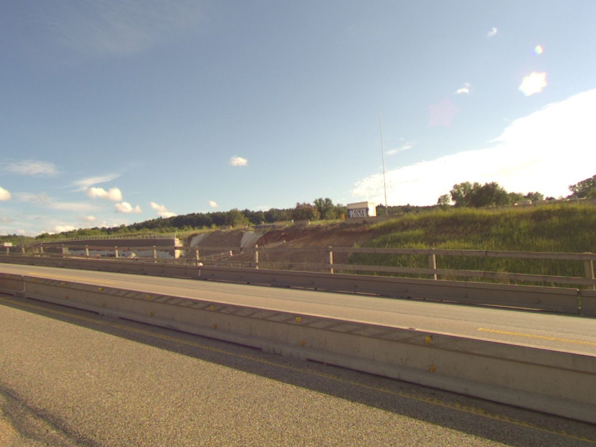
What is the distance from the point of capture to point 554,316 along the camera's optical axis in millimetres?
9149

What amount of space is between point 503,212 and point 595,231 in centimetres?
939

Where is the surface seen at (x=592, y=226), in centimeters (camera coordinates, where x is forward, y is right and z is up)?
(4088, 2498, -24)

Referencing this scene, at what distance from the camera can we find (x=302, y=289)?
45.4 feet

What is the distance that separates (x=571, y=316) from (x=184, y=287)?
9.59m

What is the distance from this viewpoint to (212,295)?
1076 centimetres

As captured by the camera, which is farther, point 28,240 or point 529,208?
point 529,208

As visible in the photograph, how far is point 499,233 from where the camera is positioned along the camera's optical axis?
1770 inches

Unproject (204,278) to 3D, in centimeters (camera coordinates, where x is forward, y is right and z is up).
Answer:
(1664, -350, -201)

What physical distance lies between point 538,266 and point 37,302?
127 ft

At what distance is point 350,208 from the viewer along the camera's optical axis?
3187 inches

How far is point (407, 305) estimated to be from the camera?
10463 millimetres

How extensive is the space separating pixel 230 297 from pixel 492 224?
4205 cm

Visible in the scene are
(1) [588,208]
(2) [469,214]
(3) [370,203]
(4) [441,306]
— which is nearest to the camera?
(4) [441,306]

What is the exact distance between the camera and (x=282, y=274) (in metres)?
14.5

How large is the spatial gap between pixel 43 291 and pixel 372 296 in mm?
7984

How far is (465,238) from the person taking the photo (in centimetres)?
4680

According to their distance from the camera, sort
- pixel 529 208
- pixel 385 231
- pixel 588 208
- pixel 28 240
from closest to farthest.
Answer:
pixel 28 240 < pixel 588 208 < pixel 529 208 < pixel 385 231

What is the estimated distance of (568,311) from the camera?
32.4 ft

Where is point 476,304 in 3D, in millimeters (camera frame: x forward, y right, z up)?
(10985, 4163, -1847)

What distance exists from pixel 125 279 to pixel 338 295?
8327mm

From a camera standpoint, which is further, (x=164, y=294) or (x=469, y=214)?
(x=469, y=214)
